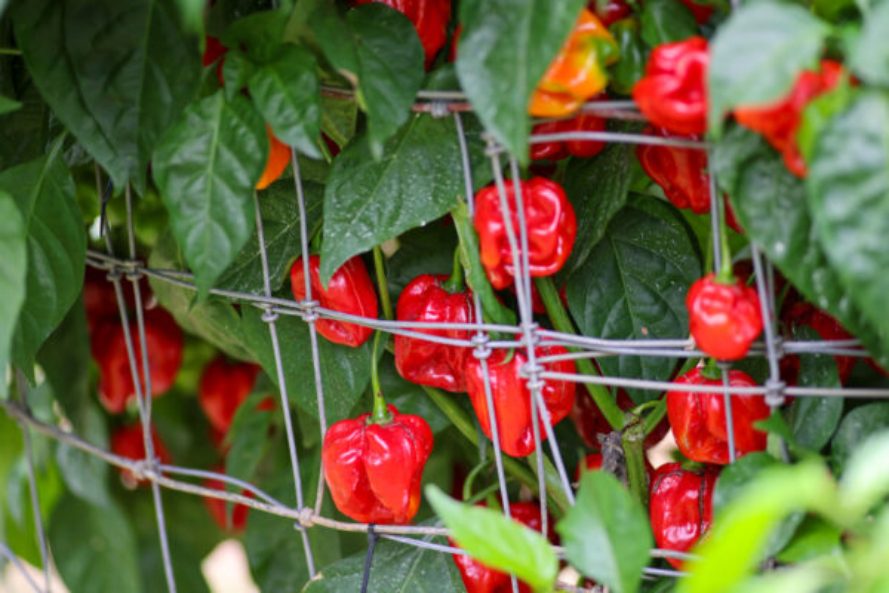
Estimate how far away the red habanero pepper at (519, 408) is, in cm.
118.7
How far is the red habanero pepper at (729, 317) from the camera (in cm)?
110.6
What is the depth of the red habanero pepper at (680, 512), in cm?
117.5
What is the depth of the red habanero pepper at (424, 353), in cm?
121.4
